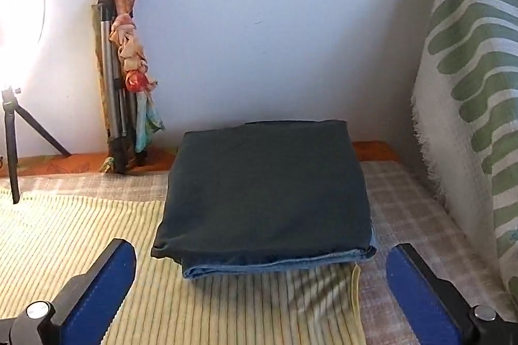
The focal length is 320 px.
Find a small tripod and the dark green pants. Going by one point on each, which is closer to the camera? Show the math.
Small tripod: pixel (11, 137), depth ~ 43.3 cm
Dark green pants: pixel (267, 201), depth ~ 37.6 cm
Comparison: 37.6 < 43.3
Closer to the camera: dark green pants
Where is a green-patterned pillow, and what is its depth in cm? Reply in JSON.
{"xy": [516, 119], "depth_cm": 34.1}
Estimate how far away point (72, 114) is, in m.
0.521
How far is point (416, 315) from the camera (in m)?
0.079
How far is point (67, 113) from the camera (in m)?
0.517
